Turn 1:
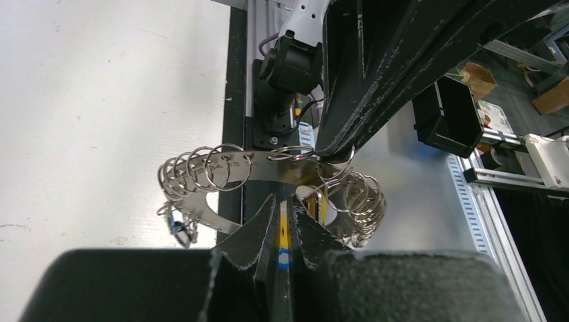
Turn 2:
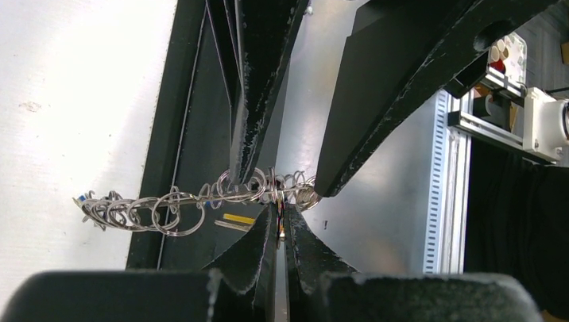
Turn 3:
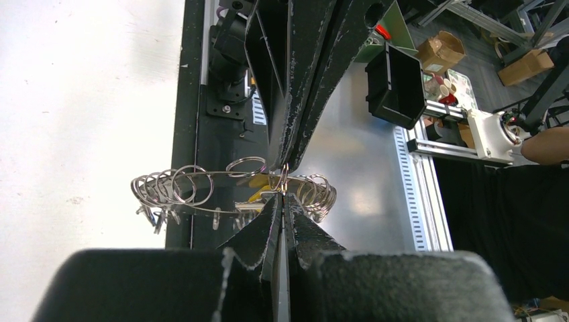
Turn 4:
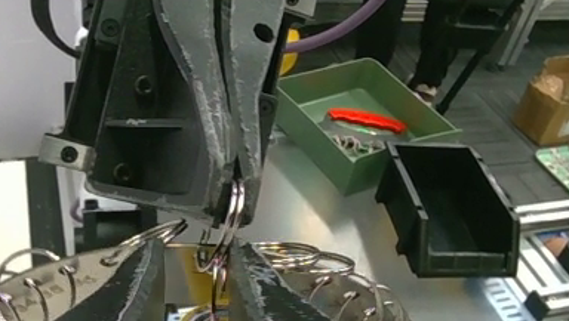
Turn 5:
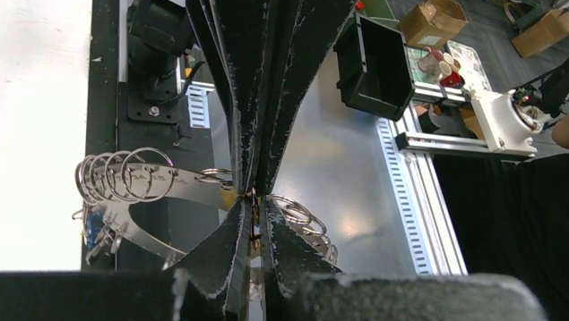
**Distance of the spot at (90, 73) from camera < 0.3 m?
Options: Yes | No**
No

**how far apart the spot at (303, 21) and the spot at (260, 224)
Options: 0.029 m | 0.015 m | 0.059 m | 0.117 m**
0.059 m

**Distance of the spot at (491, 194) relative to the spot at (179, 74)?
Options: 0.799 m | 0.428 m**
0.799 m

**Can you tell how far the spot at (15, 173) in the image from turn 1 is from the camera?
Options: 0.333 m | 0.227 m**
0.333 m

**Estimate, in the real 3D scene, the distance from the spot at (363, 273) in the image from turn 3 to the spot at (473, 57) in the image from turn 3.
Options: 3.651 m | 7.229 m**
3.651 m

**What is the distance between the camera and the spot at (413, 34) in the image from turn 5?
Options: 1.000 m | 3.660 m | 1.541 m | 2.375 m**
2.375 m

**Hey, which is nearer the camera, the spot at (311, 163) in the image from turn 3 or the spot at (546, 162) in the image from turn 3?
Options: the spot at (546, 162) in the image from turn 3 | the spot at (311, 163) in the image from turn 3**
the spot at (311, 163) in the image from turn 3

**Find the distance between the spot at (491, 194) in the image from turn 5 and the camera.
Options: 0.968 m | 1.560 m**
0.968 m

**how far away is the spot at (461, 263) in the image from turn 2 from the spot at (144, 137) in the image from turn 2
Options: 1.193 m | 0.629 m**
0.629 m

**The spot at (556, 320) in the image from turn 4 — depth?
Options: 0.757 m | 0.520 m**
0.757 m

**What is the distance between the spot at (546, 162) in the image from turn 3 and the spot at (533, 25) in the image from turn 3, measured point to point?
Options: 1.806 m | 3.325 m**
3.325 m

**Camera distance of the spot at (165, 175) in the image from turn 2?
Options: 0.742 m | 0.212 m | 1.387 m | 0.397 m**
0.397 m

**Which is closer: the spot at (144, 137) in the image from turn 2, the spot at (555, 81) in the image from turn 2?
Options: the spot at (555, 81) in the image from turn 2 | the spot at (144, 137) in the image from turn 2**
the spot at (144, 137) in the image from turn 2

